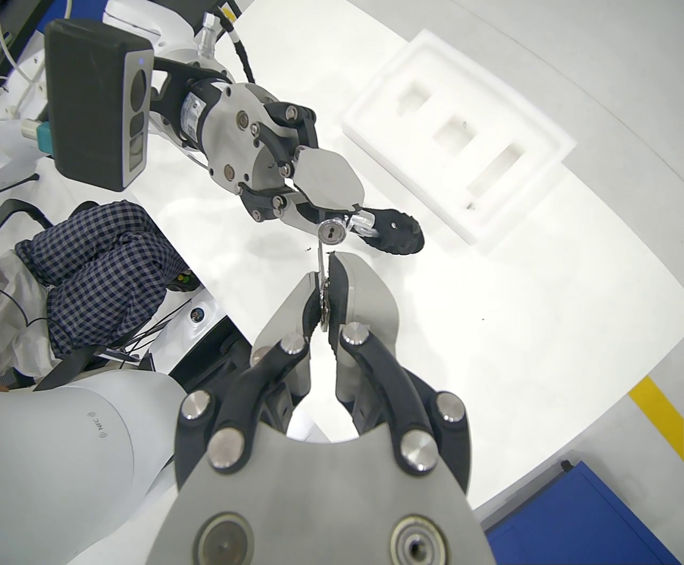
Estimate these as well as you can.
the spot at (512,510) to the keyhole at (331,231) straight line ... 146.9 centimetres
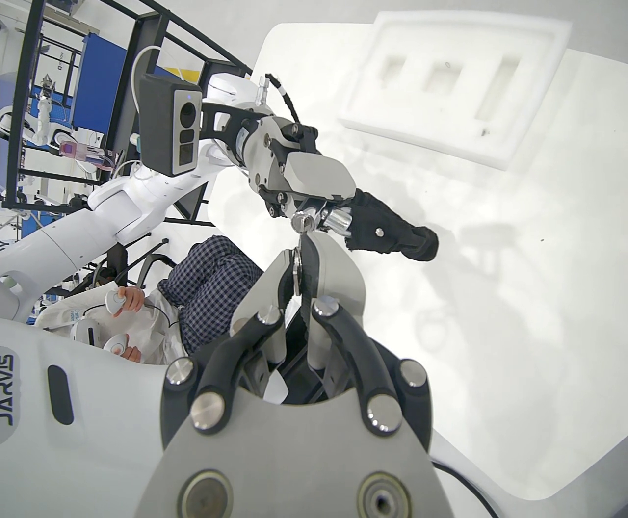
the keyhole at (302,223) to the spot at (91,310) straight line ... 96.1 centimetres
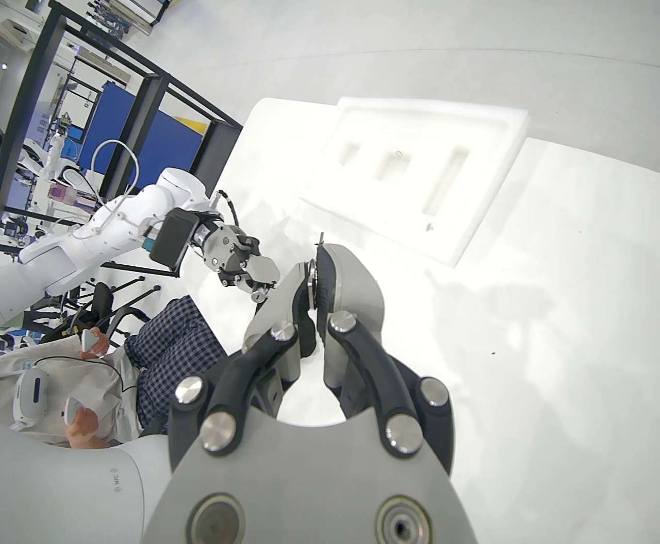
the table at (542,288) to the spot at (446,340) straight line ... 12.7 centimetres
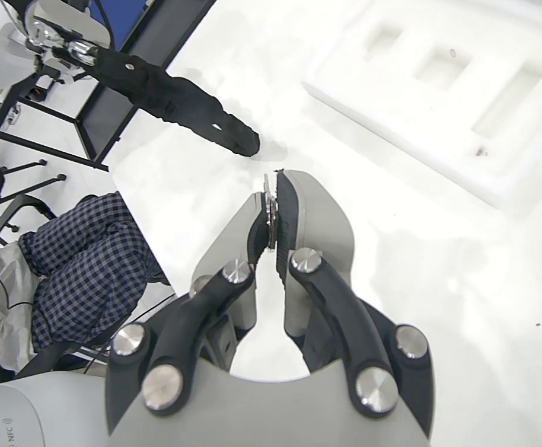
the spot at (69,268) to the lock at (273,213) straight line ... 86.4 centimetres
